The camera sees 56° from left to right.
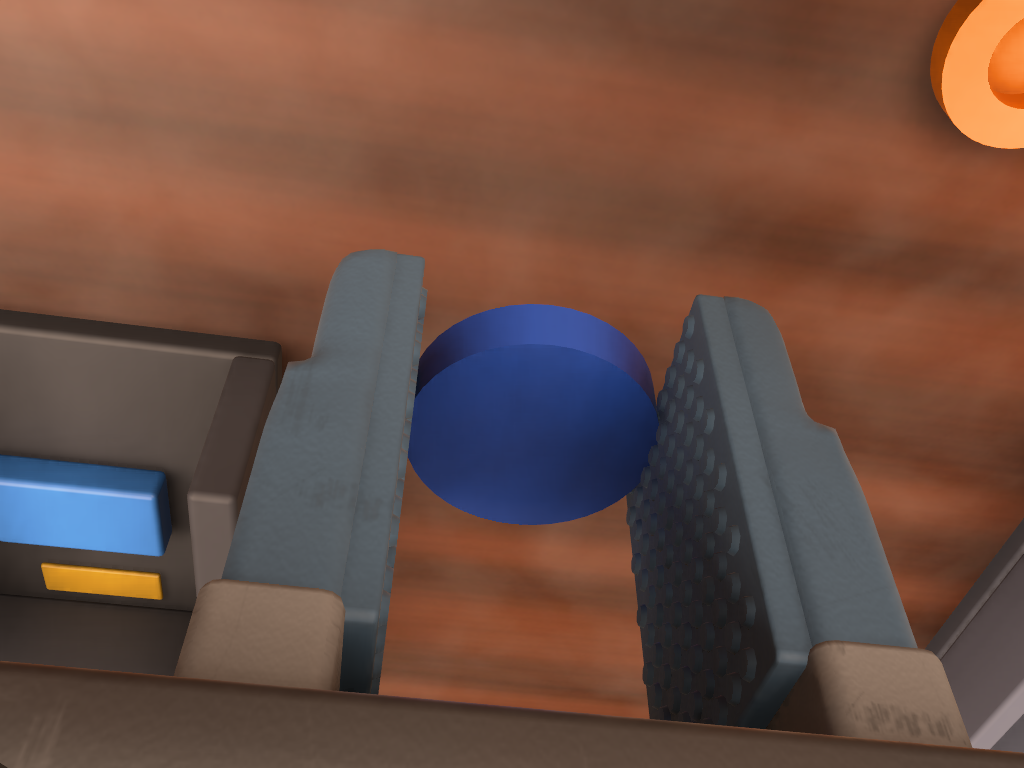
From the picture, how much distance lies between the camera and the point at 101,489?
0.966ft

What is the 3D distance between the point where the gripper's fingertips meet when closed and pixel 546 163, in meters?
0.125

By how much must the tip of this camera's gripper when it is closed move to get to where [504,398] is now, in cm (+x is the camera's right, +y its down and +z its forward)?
(-0.4, 0.2, -0.7)

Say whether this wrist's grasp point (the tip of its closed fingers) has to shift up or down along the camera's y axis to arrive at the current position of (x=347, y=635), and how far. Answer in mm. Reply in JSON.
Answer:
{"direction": "down", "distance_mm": 20}

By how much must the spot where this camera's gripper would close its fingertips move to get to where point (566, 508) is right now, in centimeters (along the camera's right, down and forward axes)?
(0.4, 1.8, 0.7)

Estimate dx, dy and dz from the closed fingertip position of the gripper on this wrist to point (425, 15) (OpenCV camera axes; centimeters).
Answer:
(-2.3, -8.3, 8.8)

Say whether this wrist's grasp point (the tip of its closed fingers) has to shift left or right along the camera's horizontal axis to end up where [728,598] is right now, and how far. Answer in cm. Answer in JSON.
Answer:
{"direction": "right", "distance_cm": 1.8}

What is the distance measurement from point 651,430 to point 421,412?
30 mm

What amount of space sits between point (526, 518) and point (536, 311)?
33 millimetres

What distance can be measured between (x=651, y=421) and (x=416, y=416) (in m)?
0.031

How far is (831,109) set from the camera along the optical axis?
234 millimetres

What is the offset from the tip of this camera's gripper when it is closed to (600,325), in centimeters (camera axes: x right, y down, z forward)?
(0.8, -0.8, -0.6)

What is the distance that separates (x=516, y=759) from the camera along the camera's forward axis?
6.4cm

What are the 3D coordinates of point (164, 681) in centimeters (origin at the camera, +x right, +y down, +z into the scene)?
(-2.3, 2.0, 6.4)

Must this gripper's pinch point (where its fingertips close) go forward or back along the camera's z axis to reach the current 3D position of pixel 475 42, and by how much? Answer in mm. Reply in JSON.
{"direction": "forward", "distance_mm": 92}

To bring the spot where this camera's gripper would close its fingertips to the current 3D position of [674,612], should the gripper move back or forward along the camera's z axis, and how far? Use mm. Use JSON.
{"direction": "back", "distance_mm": 21}

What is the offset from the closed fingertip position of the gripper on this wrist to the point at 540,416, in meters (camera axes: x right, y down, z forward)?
(0.000, 0.004, -0.005)

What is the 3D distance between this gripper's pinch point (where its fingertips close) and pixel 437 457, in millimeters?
17

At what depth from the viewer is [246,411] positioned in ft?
0.842

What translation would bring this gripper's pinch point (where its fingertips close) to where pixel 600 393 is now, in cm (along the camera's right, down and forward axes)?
(0.8, 0.1, -0.7)
